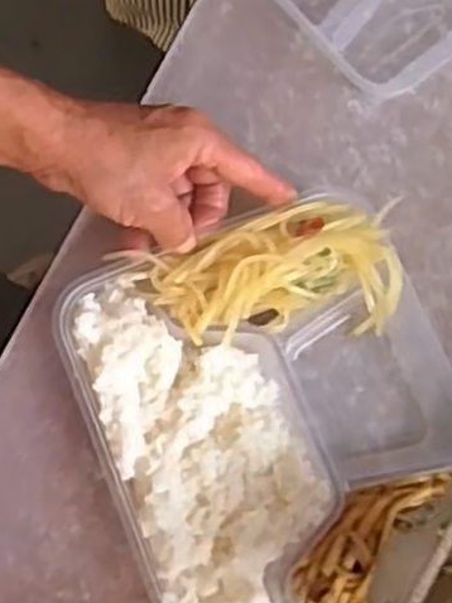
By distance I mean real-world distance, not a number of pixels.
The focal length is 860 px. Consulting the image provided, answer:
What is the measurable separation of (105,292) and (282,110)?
0.154m

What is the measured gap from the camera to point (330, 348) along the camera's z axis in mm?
488

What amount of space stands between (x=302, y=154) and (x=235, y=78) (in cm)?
5.9

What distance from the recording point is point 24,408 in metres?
0.462

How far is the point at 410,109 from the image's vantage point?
51.1 centimetres

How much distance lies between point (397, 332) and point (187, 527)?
15.7 centimetres

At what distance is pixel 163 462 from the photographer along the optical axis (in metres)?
0.438

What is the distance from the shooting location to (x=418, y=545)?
1.283ft

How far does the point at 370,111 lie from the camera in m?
0.507

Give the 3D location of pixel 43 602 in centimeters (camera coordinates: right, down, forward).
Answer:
(-9.4, 15.0, 45.1)

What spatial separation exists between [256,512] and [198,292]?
110mm

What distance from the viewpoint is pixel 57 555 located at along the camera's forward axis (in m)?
0.455

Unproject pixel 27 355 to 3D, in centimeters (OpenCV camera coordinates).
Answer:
(-10.8, 2.9, 46.3)

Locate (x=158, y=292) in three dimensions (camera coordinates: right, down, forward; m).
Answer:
(-0.036, -0.006, 0.447)

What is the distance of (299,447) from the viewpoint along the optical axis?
448mm

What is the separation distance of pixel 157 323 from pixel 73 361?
4.7 centimetres

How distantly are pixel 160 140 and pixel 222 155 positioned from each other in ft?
0.127

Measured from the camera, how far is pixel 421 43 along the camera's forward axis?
0.515m
